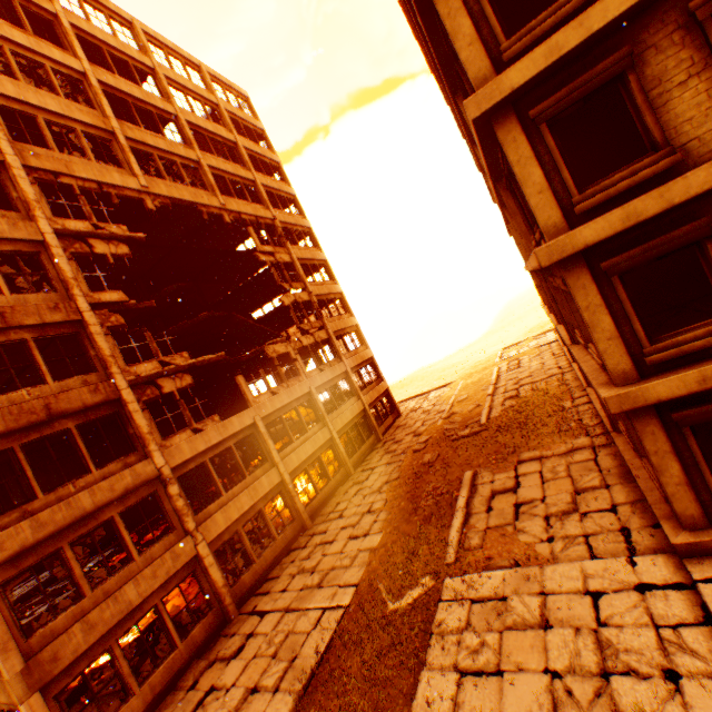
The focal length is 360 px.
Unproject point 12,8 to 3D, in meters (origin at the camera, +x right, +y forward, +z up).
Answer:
(-15.30, 15.88, 15.50)

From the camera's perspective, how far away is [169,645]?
1172cm

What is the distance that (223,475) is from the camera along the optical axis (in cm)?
2258

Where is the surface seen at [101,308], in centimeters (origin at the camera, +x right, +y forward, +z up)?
(-939, 1315, 175)

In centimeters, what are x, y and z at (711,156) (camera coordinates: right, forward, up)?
(582, 582, 327)

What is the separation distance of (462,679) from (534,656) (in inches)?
54.5

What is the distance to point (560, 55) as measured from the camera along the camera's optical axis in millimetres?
6031

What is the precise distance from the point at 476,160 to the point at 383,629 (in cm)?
1968

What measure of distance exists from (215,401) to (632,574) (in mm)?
26189

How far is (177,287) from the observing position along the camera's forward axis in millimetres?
22297

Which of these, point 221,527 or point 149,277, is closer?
point 221,527

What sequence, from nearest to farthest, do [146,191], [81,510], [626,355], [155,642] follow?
[626,355]
[81,510]
[155,642]
[146,191]

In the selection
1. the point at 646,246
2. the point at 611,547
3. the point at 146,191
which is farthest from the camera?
the point at 146,191

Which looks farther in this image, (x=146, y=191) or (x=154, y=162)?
(x=154, y=162)

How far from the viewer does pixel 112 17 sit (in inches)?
784

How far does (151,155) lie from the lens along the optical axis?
1830 centimetres

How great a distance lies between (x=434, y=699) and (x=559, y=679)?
7.18 feet

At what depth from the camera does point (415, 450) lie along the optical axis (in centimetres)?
1927

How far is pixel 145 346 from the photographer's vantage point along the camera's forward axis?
19844 millimetres

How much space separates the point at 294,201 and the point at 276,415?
1972cm

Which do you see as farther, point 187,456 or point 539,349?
point 539,349

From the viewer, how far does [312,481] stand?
18641 mm

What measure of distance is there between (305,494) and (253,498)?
20.8 feet
